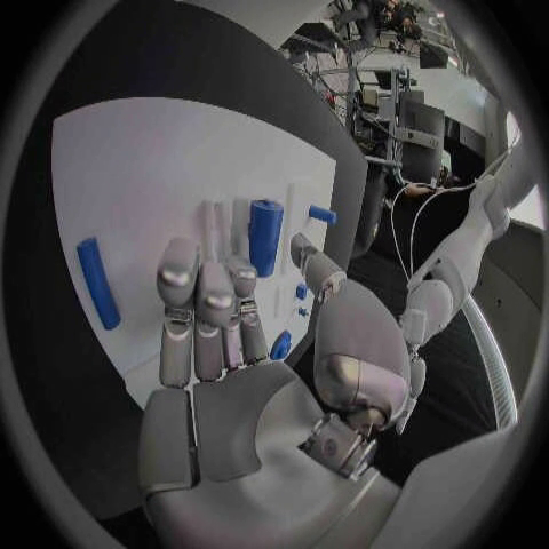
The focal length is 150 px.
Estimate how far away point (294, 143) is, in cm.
16.1
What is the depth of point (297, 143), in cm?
16.5
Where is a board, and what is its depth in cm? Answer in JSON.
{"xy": [173, 160], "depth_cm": 8.3}
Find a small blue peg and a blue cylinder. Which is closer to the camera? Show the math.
Small blue peg: at (320, 213), depth ≈ 21.1 cm
Blue cylinder: at (264, 235), depth ≈ 13.5 cm
Comparison: 13.5 < 21.1
Answer: blue cylinder
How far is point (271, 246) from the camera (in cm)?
14.3
